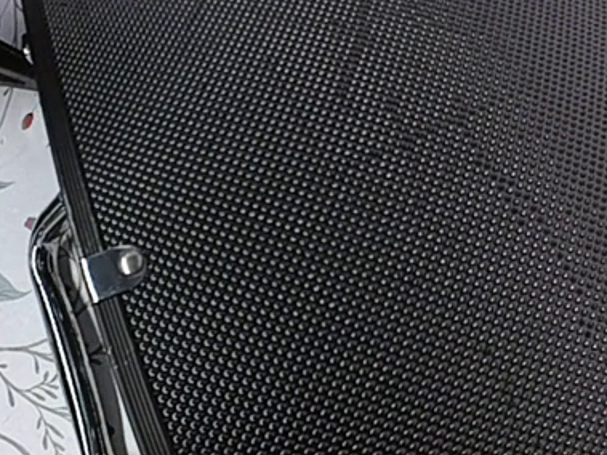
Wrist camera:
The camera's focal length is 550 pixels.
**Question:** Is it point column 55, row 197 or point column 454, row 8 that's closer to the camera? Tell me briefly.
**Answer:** I'd say point column 454, row 8.

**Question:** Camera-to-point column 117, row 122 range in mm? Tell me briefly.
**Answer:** Roughly 129 millimeters from the viewpoint.

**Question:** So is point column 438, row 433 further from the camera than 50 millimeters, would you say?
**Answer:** yes

